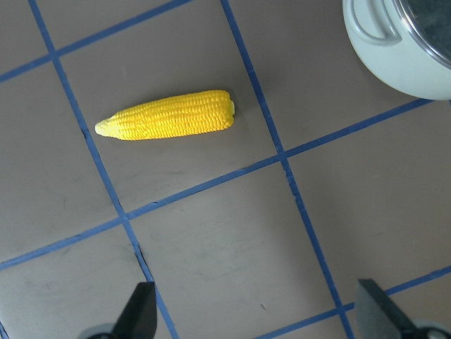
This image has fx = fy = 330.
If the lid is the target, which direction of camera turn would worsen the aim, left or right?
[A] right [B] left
B
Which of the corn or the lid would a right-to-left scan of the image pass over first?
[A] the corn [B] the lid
B
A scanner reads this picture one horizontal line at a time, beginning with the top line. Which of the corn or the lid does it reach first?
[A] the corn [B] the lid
B
